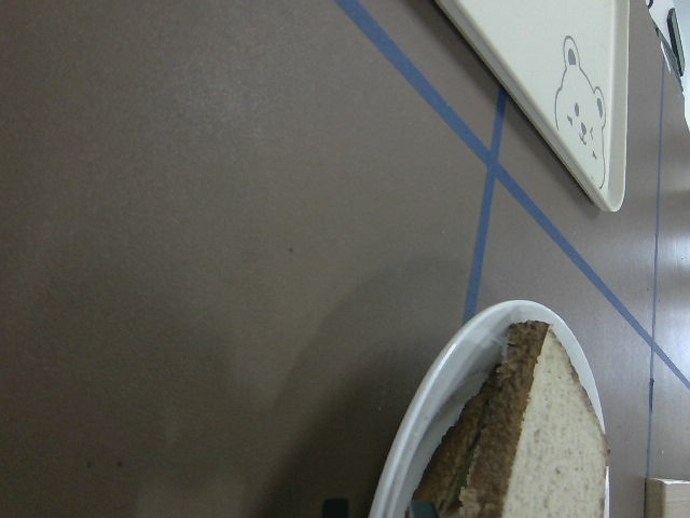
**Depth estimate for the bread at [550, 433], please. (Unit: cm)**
approximately 19.7 cm

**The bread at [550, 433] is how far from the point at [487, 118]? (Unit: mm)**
approximately 166 mm

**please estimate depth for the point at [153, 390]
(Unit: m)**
approximately 0.134 m

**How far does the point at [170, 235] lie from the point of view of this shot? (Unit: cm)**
approximately 13.9 cm

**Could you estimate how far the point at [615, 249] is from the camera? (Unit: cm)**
approximately 43.2 cm

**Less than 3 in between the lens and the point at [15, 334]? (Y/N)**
N

